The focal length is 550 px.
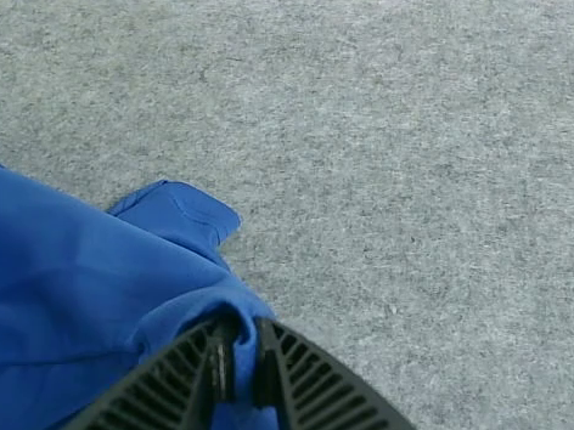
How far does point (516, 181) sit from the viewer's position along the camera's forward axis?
0.327m

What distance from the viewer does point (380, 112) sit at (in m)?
0.356

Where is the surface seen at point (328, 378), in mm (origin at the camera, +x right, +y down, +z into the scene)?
(8, 31, 104)

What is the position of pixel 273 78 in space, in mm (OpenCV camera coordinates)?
(-9, -92, 372)

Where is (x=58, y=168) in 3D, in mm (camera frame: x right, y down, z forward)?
(-138, -28, 337)

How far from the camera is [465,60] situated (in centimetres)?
37.8

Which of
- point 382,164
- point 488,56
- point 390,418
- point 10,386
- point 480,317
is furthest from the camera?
point 488,56

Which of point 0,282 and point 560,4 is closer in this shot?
point 0,282

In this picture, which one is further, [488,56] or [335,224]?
[488,56]

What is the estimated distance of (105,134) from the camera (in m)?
0.349

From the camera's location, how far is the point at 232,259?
0.998ft

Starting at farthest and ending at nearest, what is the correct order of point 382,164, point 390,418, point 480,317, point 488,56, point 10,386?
1. point 488,56
2. point 382,164
3. point 480,317
4. point 10,386
5. point 390,418

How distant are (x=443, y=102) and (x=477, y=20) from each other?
85 millimetres

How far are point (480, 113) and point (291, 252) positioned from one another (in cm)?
15.7

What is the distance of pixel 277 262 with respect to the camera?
0.995 feet

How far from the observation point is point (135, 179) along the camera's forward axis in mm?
332

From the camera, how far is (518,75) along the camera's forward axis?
369mm

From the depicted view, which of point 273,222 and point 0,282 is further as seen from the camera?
point 273,222

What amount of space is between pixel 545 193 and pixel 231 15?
0.247 m

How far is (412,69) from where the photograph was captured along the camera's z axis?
37.4cm

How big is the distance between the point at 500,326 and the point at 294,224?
0.400 feet

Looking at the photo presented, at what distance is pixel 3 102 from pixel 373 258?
259mm

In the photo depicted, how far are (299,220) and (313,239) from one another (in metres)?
0.015
